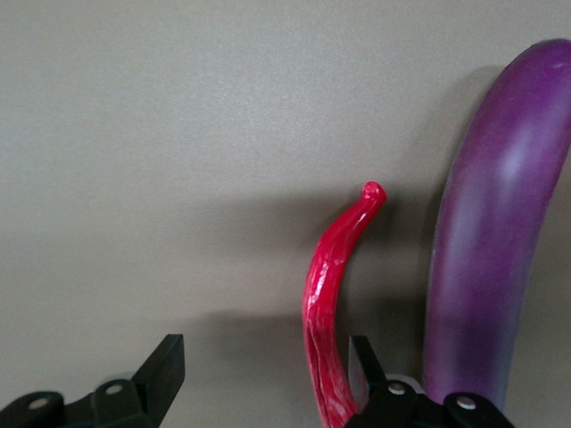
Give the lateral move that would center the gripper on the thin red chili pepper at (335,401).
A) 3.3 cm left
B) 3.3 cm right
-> B
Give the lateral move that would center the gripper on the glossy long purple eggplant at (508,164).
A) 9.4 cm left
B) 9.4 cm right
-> B
